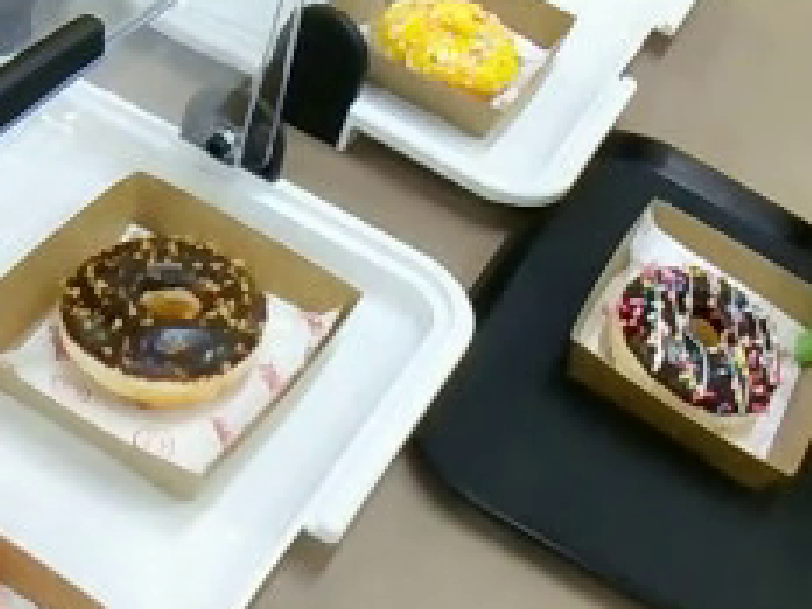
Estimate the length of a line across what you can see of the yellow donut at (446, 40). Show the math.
Actual size ≈ 9.0 cm
Edge pixels: (383, 18), (519, 63)
Size in pixels = √((519 − 383)² + (63 − 18)²) = 143 px
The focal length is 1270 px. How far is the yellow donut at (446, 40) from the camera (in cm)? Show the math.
Depth = focal length × actual size / size in pixels = 1270 × 9.0 / 143 = 79.9 cm
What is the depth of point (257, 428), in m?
0.558
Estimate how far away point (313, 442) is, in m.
0.566
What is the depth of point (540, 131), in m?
0.766
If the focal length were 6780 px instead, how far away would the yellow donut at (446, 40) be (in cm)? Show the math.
Depth = focal length × actual size / size in pixels = 6780 × 9.0 / 143 = 426.7 cm
